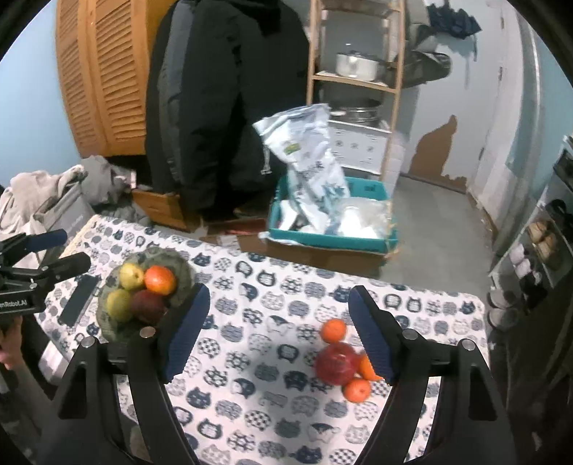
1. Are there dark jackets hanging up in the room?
Yes, behind the table.
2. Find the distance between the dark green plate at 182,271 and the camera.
~44.2cm
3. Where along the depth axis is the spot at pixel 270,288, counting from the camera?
~42.5cm
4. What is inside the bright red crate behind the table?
The crate is teal, not red; it holds plastic bags.
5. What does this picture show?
A robot gripper is over a table with a patterned cloth, a dark plate of fruit and some loose fruit, with jackets, a shelf and a crate in the background.
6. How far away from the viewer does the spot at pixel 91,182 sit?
~65.9cm
